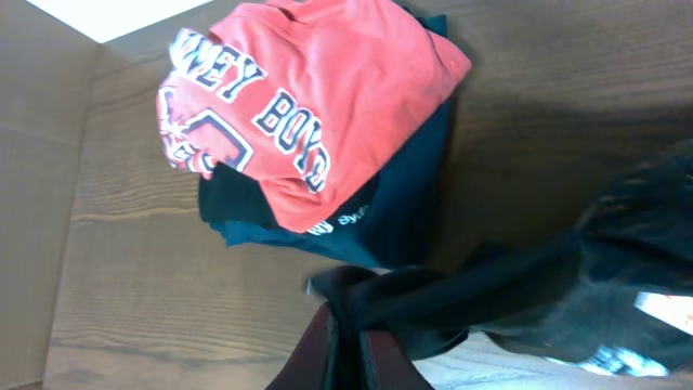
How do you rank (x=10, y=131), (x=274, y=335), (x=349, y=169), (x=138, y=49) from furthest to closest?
(x=138, y=49), (x=10, y=131), (x=274, y=335), (x=349, y=169)

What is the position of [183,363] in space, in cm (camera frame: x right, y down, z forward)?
(-21.1, 21.4, 44.5)

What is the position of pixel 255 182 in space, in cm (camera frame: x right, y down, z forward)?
(-8.8, -1.2, 33.0)

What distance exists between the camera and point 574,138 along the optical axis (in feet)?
1.078

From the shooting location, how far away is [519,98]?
1.163ft

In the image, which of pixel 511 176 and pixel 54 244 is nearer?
pixel 511 176

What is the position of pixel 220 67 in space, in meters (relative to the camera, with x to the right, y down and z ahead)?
(-0.106, -0.105, 0.289)

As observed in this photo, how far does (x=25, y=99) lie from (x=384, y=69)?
2.001 feet

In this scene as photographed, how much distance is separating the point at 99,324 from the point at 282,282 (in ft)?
1.055

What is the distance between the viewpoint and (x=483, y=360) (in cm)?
32.1

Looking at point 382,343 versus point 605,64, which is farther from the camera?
point 605,64

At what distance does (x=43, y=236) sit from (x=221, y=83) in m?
0.504

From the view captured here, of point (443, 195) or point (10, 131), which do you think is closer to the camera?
point (443, 195)

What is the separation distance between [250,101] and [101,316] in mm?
450

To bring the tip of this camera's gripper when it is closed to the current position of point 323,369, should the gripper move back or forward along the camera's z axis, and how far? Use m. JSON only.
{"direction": "back", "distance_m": 0.036}

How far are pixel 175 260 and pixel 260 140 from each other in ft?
0.960

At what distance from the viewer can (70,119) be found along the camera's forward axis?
0.612 metres

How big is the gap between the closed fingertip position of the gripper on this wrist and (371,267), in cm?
23.4

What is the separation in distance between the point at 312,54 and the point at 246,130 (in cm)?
9.1

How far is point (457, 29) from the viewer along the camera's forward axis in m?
0.395

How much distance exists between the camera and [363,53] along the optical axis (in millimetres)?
305

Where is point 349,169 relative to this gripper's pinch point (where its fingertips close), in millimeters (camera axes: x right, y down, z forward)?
(1, -56, 205)

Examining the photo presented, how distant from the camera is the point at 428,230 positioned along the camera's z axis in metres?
0.335

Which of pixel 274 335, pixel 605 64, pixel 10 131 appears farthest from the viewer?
pixel 10 131

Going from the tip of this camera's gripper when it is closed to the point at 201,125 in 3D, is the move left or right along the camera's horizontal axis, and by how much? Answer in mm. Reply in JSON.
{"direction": "left", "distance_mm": 119}

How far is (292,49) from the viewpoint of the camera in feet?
1.013

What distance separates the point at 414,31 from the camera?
0.286m
